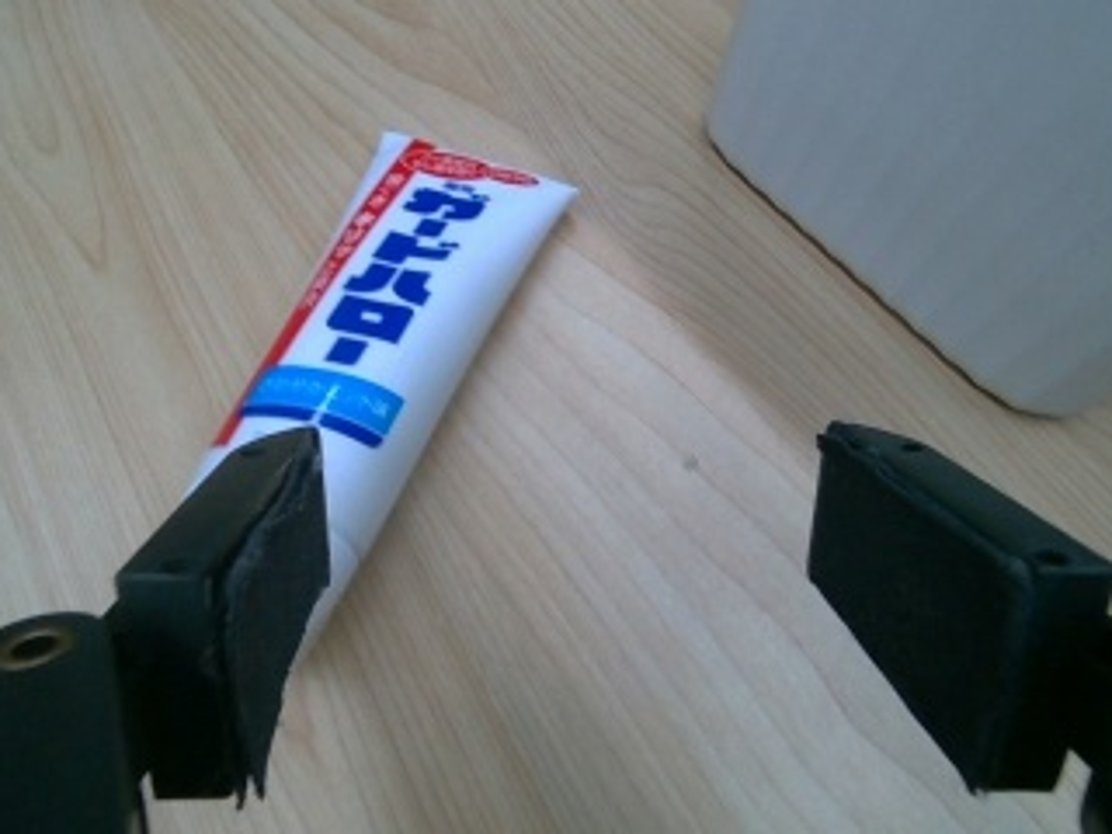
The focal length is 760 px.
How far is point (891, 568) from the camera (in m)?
0.083
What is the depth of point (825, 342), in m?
0.216
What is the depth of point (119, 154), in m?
0.232
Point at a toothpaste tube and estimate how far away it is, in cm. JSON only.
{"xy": [453, 217], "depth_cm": 20.1}
